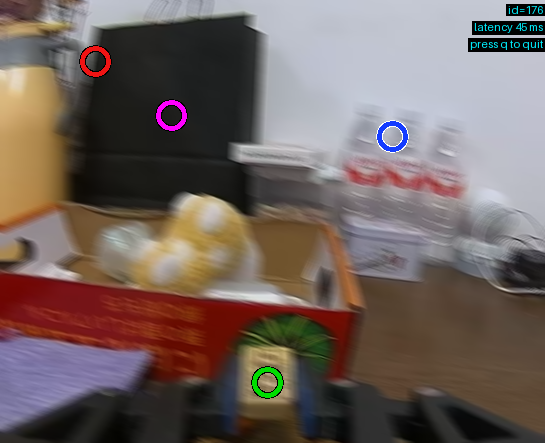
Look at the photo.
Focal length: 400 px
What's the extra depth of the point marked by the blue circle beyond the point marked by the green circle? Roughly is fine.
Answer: Around 461mm deeper.
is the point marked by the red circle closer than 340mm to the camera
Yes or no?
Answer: no
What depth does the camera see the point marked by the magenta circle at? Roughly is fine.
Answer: Estimated at 515mm.
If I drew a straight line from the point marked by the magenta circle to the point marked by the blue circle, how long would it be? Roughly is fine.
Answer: About 321mm apart.
